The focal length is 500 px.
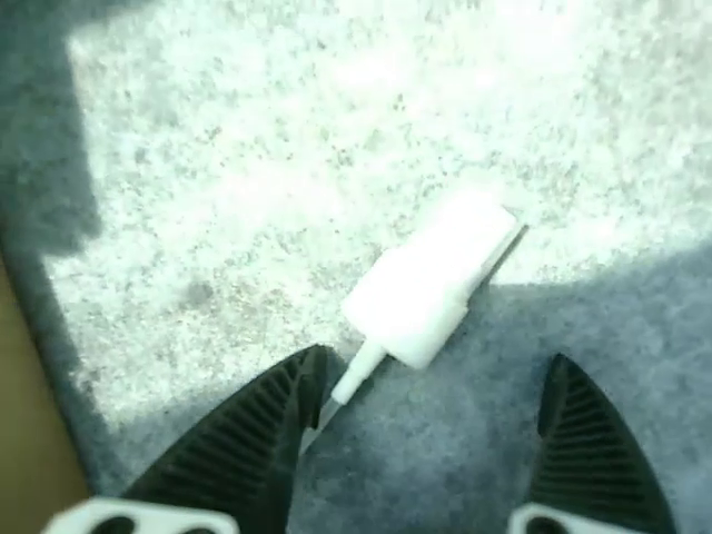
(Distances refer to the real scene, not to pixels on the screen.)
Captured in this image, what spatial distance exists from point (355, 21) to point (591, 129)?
0.191 ft

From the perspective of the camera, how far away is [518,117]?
0.372 ft

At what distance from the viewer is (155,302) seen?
12.4 centimetres

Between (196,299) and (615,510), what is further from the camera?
(196,299)

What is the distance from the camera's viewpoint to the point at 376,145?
0.381 ft

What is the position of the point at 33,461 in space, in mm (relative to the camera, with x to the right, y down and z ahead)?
(-78, 45, 116)

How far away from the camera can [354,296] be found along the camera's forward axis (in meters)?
0.113

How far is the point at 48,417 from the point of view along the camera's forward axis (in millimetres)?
124

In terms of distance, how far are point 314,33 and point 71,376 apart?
0.339 ft

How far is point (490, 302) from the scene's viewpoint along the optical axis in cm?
11.8

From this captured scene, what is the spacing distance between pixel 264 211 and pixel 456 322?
52 mm

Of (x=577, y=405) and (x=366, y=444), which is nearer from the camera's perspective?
(x=577, y=405)

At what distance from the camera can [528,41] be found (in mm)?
112

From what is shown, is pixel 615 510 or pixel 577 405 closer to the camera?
pixel 615 510

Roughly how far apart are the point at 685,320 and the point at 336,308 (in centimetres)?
8.1

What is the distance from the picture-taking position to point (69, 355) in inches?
5.00

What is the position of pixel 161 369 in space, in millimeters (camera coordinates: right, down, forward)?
(-52, 25, 125)
